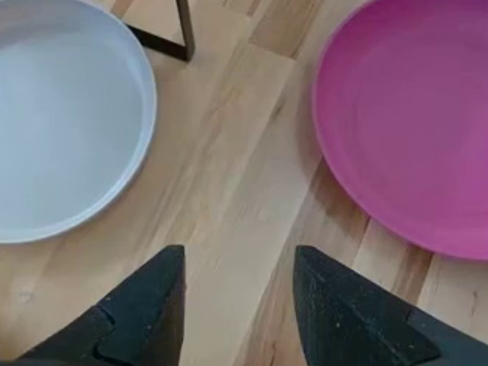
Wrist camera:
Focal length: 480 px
1. Panning which way, right or left, would bring the magenta plate at (469,107) through the centre of the view before it exits?
right
2. Would the magenta plate at (469,107) be right of centre in a horizontally flipped copy of this image?
no
3. If you cut the picture in two and binned the half without the off-white plate at (23,112), which half, left or right, did you bin?
right
